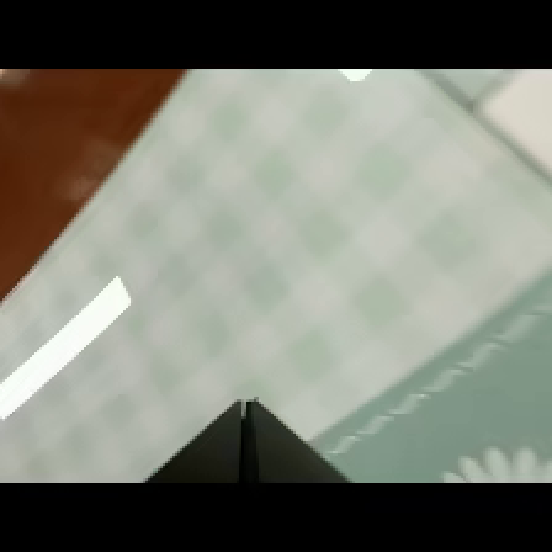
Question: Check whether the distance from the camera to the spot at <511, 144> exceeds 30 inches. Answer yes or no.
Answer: No.

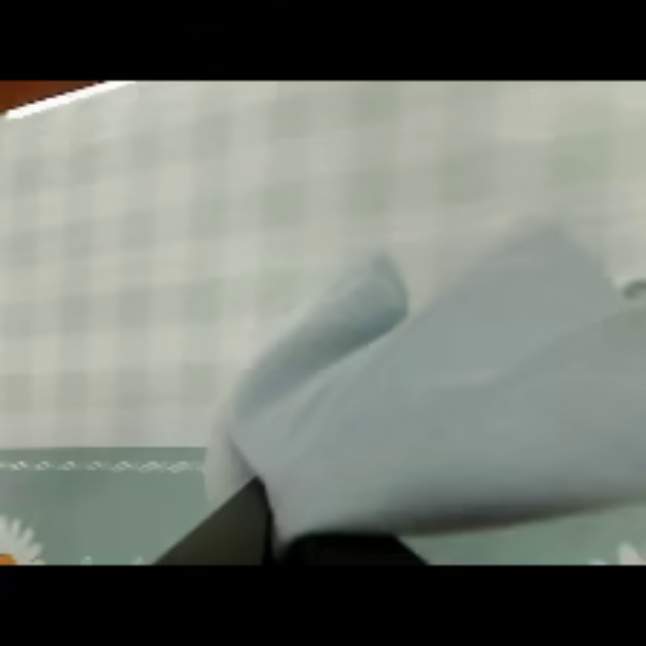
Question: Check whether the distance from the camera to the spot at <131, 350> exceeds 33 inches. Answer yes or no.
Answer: No.

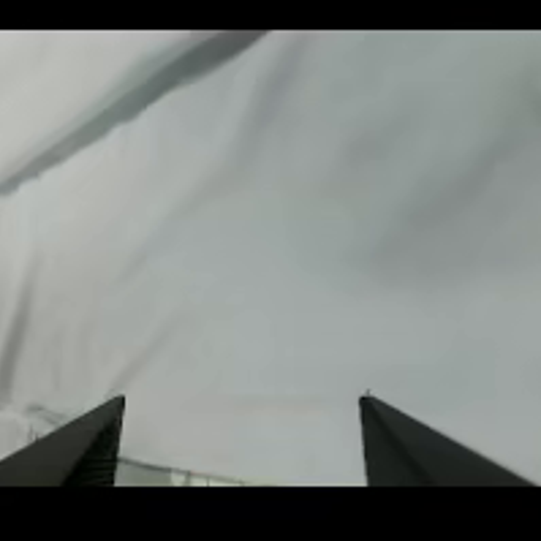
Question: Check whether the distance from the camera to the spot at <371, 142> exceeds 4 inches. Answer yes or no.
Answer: Yes.

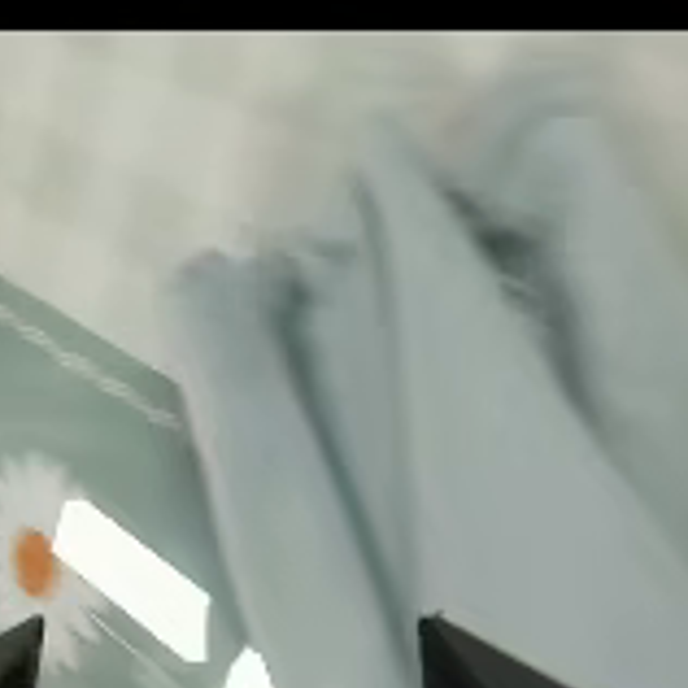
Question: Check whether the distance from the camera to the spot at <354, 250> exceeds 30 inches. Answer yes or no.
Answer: No.

